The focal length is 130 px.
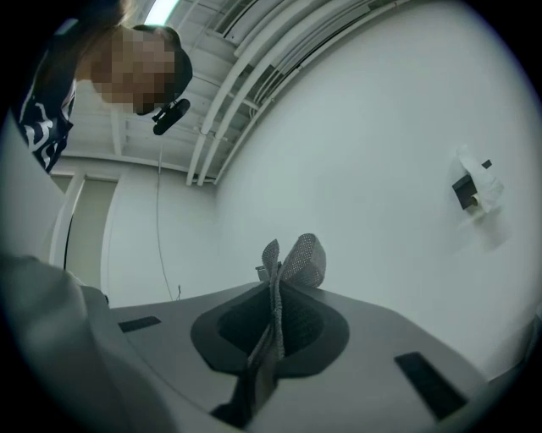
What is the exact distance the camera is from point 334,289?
615mm

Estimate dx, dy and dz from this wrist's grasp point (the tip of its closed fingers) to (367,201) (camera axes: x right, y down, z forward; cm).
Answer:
(45.6, -12.4, 44.0)

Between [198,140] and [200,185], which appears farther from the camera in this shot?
[200,185]

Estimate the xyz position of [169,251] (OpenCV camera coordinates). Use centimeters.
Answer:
(-148.5, 50.2, 149.2)

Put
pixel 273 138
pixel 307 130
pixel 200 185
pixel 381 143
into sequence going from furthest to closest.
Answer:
pixel 200 185 → pixel 273 138 → pixel 307 130 → pixel 381 143

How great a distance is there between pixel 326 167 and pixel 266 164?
25.70 inches

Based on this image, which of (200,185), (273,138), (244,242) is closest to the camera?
(273,138)

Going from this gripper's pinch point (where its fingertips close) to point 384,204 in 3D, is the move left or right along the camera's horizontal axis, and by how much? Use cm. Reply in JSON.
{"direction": "right", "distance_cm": 50.8}

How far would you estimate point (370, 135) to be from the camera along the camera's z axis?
527 millimetres

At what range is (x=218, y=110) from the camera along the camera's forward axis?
53.13 inches

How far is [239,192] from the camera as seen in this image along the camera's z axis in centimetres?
156.7

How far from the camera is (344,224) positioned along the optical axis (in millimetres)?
625

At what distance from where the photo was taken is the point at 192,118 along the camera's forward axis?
1405mm

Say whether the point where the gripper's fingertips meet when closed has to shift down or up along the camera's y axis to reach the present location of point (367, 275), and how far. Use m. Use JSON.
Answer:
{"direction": "down", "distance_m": 0.230}

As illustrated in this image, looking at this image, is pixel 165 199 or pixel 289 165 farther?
pixel 165 199

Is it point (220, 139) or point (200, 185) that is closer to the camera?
point (220, 139)

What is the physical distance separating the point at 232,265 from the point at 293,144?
1.53 m

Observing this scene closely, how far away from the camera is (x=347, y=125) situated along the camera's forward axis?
2.032ft

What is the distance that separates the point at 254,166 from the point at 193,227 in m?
1.41

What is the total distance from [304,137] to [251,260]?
118.4 centimetres

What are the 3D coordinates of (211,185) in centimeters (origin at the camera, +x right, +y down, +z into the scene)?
(-129.1, -62.3, 242.8)

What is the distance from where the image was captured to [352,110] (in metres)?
0.59

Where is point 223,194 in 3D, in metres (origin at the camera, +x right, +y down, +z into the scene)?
(-0.848, -0.364, 2.016)

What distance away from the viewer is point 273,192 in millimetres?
1076

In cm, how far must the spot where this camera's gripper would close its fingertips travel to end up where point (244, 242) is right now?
132.7

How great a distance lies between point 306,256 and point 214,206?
2.47 meters

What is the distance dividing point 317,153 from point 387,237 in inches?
25.15
